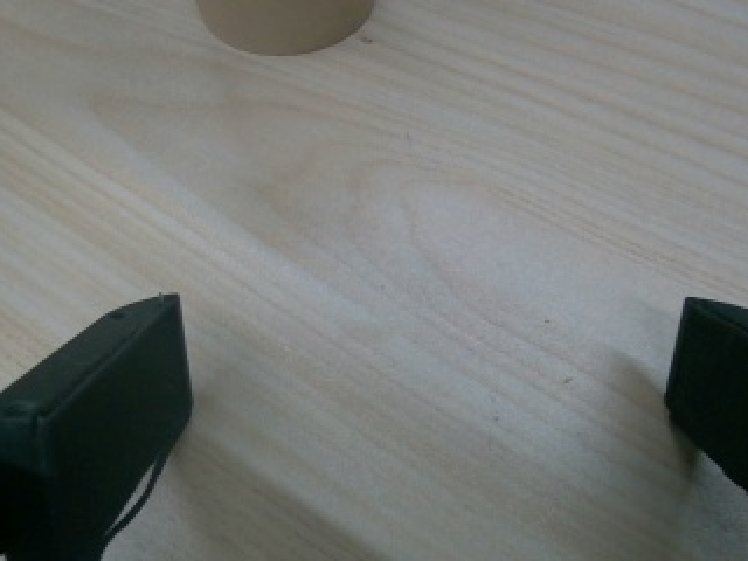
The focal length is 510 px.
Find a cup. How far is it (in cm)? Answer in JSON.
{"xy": [262, 26], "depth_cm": 13.3}
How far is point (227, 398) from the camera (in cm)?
9.8
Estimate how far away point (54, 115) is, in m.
0.132
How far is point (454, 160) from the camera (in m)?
0.124
